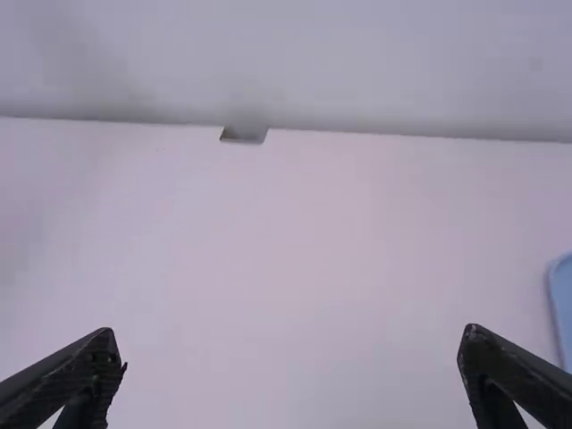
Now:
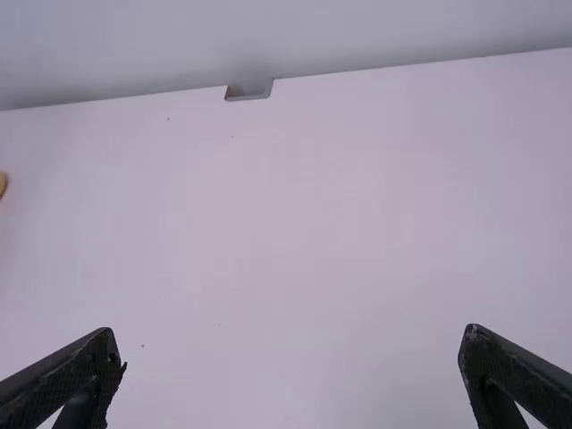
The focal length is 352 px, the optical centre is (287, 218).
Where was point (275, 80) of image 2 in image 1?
[270, 129]
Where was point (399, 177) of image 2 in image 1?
[377, 235]
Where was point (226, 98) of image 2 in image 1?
[220, 139]
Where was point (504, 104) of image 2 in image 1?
[472, 180]
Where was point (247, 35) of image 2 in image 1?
[248, 85]
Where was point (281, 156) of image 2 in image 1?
[268, 201]
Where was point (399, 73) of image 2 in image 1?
[383, 140]
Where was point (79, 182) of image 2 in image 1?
[60, 200]
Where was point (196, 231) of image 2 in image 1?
[177, 263]
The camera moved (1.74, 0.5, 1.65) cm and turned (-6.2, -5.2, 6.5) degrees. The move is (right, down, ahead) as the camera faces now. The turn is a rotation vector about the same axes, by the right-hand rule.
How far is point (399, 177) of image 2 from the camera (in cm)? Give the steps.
Match in image 1: (377, 235)
Lens distortion: small
Corrected for the turn = (377, 235) rotated by (6.2, 5.2, -6.5) degrees = (411, 184)
Disparity in x = 411 - 399 = 12 px
Pixels from centre = 411 - 287 = 124 px
Depth = (focal length × move right - pixels from centre × move ahead) / disparity = (352 × 1.74 - 124 × 1.65) / 12 = (612.48 - 204.6) / 12 = 407.88 / 12 = 34.0 cm
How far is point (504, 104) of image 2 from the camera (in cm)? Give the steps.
Match in image 1: (472, 180)
Lens distortion: small
Corrected for the turn = (472, 180) rotated by (6.2, 5.2, -6.5) degrees = (511, 113)
Disparity in y = 113 - 104 = 9 px, too small to triangulate
Depth ≈ 34.2 cm
